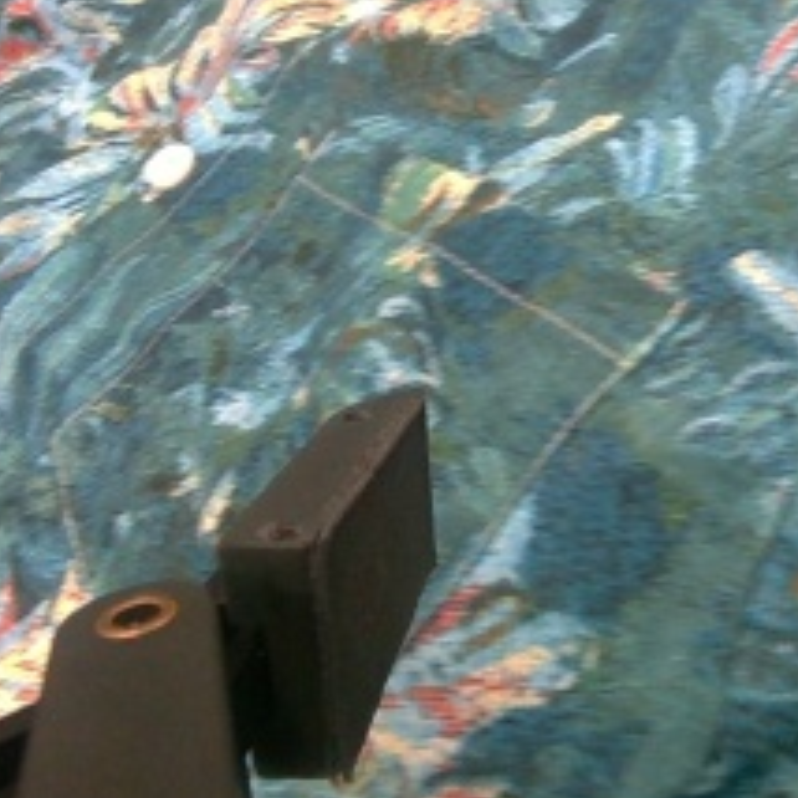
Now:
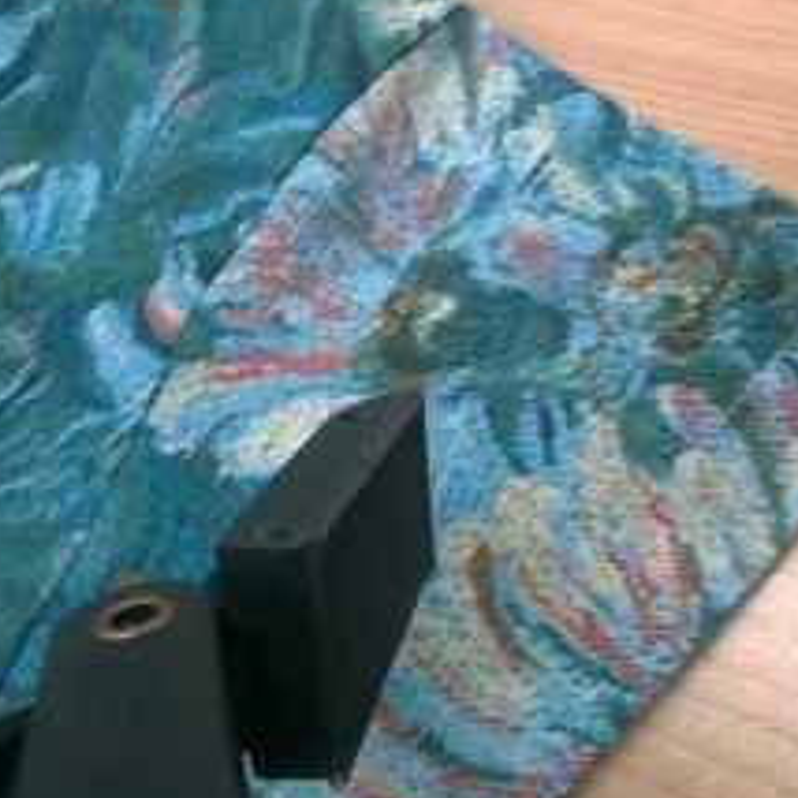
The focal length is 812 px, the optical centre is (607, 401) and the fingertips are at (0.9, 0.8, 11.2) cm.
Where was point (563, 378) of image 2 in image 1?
out of view
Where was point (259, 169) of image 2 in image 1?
out of view
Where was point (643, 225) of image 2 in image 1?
out of view
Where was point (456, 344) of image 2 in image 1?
out of view
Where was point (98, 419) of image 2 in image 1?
[780, 367]
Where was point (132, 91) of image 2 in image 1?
[728, 51]
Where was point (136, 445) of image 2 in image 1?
out of view
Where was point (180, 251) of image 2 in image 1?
out of view
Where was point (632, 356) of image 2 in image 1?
out of view
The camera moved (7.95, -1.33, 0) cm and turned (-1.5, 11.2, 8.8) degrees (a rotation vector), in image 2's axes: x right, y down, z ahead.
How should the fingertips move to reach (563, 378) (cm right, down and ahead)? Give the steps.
Match in image 1: out of view, so can't triangulate
Depth: about 12.5 cm
Right of the camera = (x - centre x) * depth / focal length = (563 - 607) * 12.5 / 812 = -0.7 cm
Down from the camera = (y - centre y) * depth / focal length = (378 - 401) * 12.5 / 812 = -0.4 cm
Offset = (right, down, depth) - fingertips = (-0.7, -0.4, 12.5) - (0.9, 0.8, 11.2) = (-1.6, -1.2, 1.3) cm
Is that point where the fingertips would close? no
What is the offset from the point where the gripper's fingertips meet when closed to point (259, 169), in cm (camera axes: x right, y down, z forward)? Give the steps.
Match in image 1: out of view, so can't triangulate
Depth: about 14.0 cm
Right of the camera = (x - centre x) * depth / focal length = (259 - 607) * 14.0 / 812 = -6.0 cm
Down from the camera = (y - centre y) * depth / focal length = (169 - 401) * 14.0 / 812 = -4.0 cm
Offset = (right, down, depth) - fingertips = (-6.0, -4.0, 14.0) - (0.9, 0.8, 11.2) = (-6.9, -4.8, 2.8) cm
Is that point where the fingertips would close? no
